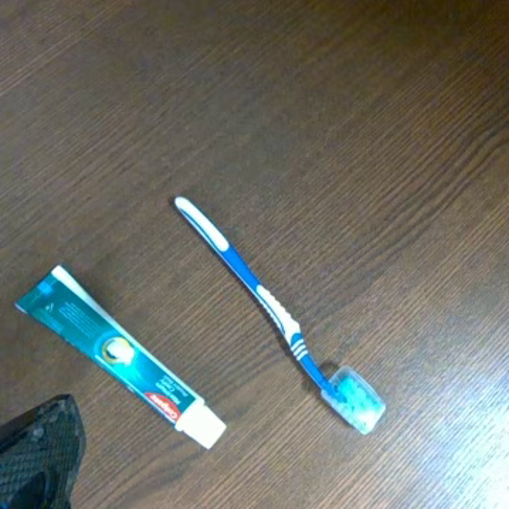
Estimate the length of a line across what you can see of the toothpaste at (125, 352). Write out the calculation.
Physical span ~ 14.5 cm
Opposite edges: (37, 285), (224, 428)
Apparent span = sqrt((224 - 37)**2 + (428 - 285)**2) = 235 px
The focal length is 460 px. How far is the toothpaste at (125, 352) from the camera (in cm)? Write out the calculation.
Depth = focal length * physical span / apparent span = 460 * 14.5 / 235 = 28.4 cm
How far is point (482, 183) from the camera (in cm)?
32.7
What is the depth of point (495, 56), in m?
0.356
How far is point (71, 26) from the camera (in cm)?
34.2
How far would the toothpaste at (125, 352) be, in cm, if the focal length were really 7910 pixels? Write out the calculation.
Depth = focal length * physical span / apparent span = 7910 * 14.5 / 235 = 488.1 cm
